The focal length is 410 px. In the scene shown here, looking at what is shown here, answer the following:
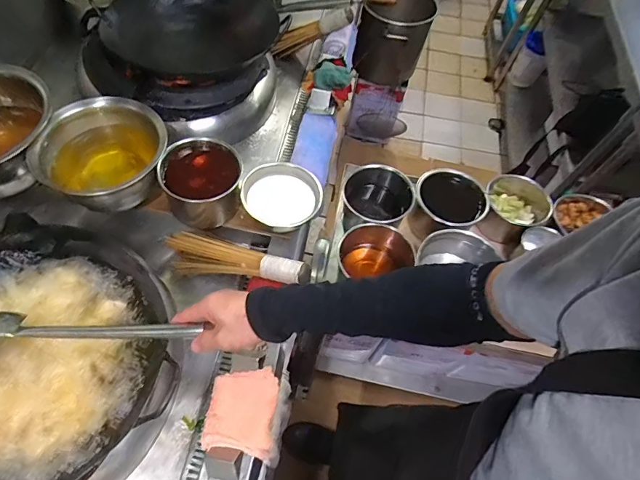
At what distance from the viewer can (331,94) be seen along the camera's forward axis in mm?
1068

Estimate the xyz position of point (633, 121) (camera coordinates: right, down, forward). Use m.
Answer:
(0.794, -0.302, 1.114)

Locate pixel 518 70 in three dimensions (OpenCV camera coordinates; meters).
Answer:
(0.963, -0.828, 2.085)

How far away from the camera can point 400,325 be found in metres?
0.52

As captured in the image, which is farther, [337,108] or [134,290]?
[337,108]

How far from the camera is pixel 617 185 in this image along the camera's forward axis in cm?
128.1

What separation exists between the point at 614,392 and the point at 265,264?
60.8 centimetres

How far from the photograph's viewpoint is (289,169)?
891 millimetres

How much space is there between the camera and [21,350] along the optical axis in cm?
62.4

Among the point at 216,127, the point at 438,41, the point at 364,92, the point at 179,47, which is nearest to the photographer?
the point at 216,127

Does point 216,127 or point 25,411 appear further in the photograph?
point 216,127

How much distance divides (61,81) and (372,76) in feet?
3.94

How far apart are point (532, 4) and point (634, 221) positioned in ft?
6.85

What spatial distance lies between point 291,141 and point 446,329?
31.10 inches

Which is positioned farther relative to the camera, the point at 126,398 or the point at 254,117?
the point at 254,117

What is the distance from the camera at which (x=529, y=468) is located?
0.928 feet

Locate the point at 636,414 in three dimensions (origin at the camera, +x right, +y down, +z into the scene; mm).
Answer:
(172, 96, 240)

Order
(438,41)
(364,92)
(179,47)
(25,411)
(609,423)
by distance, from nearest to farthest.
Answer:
(609,423), (25,411), (179,47), (364,92), (438,41)

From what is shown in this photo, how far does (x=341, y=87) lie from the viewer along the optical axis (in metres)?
1.09

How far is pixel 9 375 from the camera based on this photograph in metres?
0.60

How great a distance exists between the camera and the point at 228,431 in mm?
667

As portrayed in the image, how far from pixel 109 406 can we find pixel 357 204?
0.69 metres

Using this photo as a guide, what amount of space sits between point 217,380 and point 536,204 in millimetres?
790
